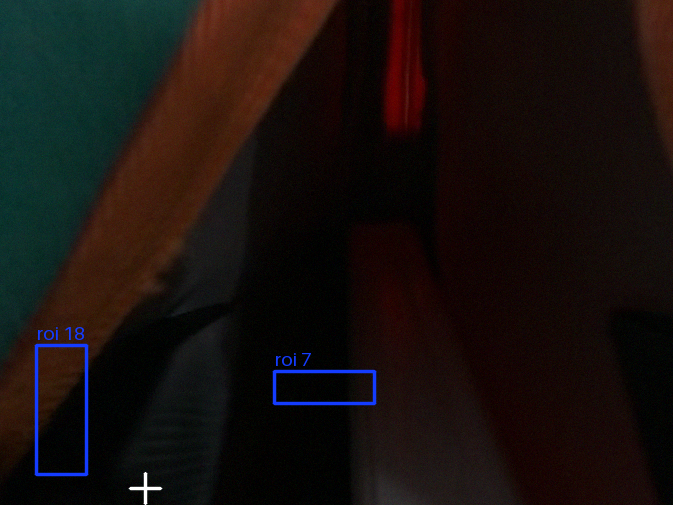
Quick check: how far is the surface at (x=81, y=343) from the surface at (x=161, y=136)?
approx. 26 mm
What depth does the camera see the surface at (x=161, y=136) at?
approx. 65 mm
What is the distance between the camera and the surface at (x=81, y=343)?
approx. 69 mm
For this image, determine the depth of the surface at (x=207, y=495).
approx. 76 mm
